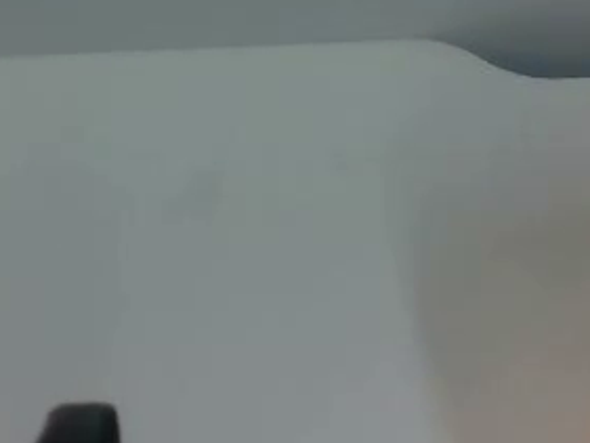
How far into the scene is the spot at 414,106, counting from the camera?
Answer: 62.1 cm
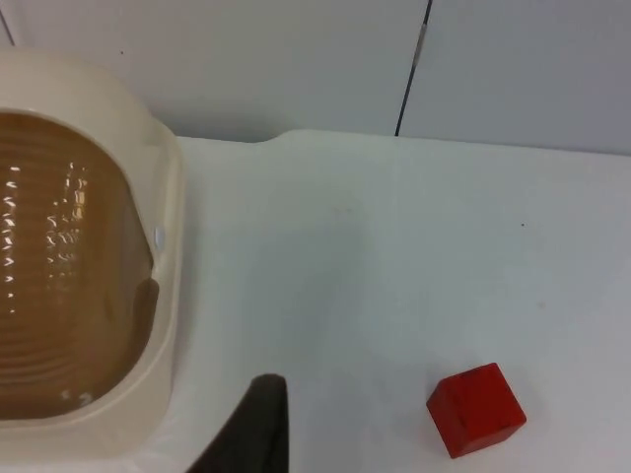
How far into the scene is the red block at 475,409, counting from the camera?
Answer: 45.1 cm
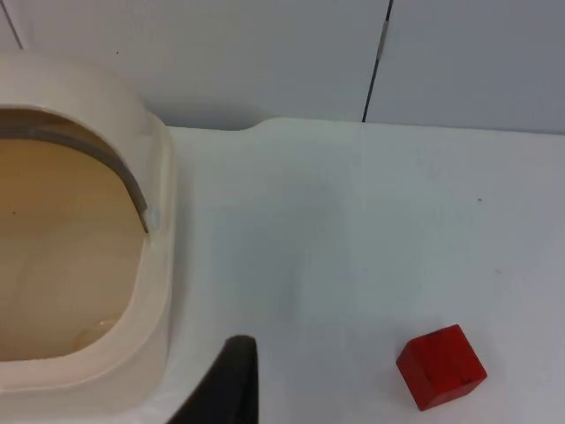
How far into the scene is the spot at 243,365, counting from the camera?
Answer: 9.8 cm
